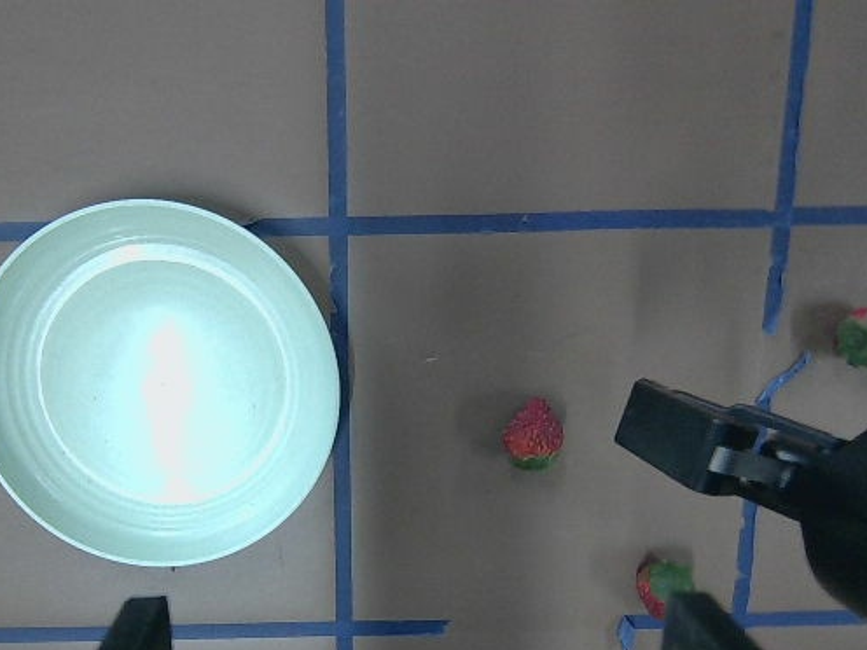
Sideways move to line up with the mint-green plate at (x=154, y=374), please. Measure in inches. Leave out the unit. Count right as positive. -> -5.1
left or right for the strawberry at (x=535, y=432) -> right
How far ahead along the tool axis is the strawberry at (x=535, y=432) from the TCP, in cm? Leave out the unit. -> 28.5
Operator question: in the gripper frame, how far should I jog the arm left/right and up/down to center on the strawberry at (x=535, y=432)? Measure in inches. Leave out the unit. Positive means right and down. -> (3.1, 1.1)
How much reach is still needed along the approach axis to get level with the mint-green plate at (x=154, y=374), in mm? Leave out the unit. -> 294
